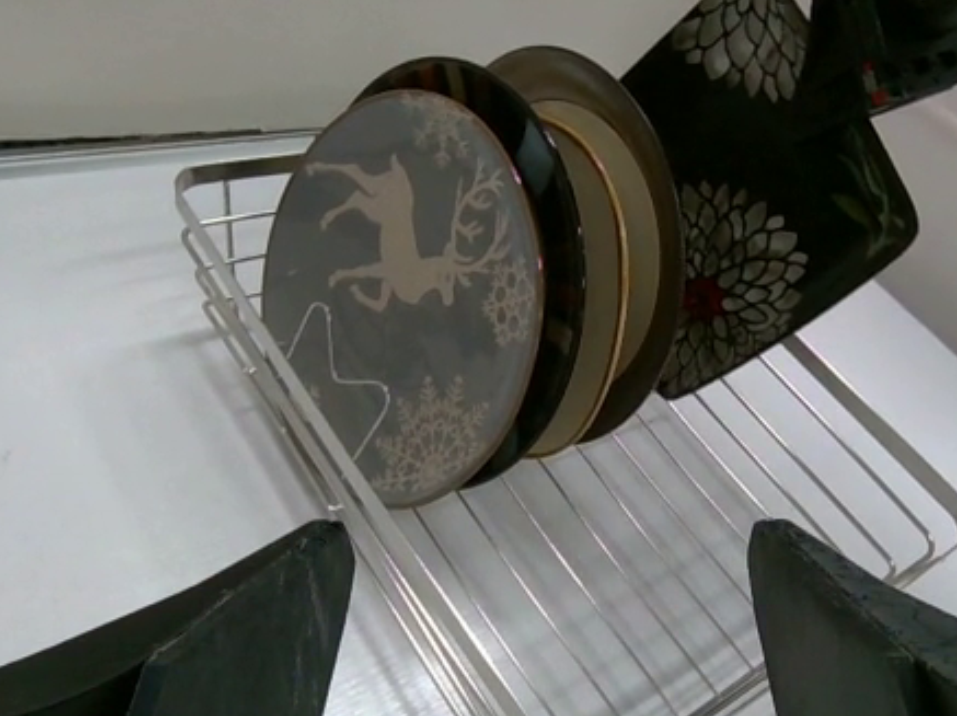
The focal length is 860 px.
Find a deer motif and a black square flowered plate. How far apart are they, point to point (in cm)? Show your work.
Deer motif: pixel (382, 198), depth ≈ 44.6 cm
Black square flowered plate: pixel (796, 209), depth ≈ 46.8 cm
Offset across the image ≈ 22.1 cm
Depth offset = 46.8 − 44.6 = 2.2 cm
Straight-line distance = √(offset across the image² + depth offset²) = √(22.1² + 2.2²) = 22.2 cm
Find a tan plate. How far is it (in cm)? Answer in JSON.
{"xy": [570, 90], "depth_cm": 42.9}
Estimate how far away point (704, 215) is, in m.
0.506
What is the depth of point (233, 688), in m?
0.101
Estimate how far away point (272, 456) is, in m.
0.492
